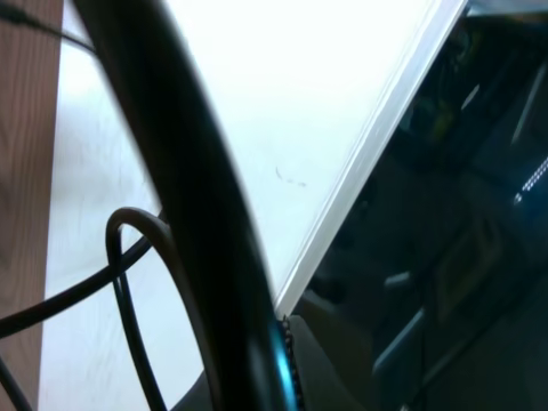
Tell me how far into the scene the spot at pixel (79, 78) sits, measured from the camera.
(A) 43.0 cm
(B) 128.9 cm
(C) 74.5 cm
A
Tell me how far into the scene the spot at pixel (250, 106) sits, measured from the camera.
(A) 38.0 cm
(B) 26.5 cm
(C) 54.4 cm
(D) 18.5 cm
A
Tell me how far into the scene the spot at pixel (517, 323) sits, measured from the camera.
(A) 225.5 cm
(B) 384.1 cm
A
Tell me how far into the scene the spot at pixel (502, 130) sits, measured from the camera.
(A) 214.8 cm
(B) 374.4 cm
A
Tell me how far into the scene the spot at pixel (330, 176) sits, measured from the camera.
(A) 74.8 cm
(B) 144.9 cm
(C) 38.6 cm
C
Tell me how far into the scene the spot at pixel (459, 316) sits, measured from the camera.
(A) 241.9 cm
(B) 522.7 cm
A
